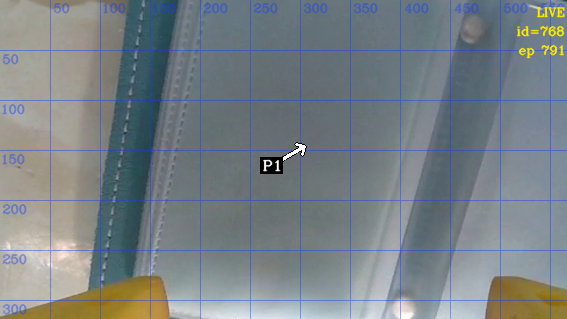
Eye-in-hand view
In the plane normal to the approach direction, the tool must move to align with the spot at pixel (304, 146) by one centimetre to the left and two centimetres up.
